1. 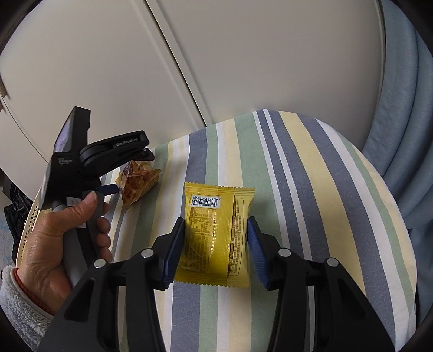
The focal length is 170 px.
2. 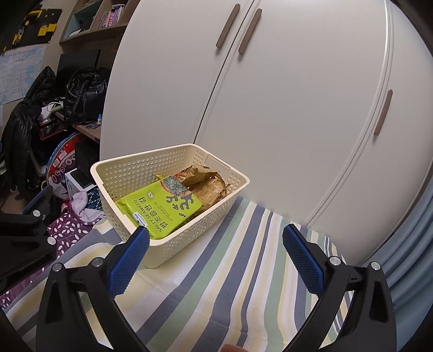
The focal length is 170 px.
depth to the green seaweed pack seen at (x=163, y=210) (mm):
247
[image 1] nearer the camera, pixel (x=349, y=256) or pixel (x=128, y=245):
pixel (x=349, y=256)
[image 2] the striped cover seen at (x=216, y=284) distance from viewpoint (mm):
252
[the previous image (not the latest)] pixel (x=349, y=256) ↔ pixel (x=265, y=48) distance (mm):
282
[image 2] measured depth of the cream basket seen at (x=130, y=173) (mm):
315
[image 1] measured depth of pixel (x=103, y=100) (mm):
220
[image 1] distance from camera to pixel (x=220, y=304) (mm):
122
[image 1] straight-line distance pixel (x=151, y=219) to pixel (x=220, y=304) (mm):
140
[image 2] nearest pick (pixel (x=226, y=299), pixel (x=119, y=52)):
pixel (x=226, y=299)
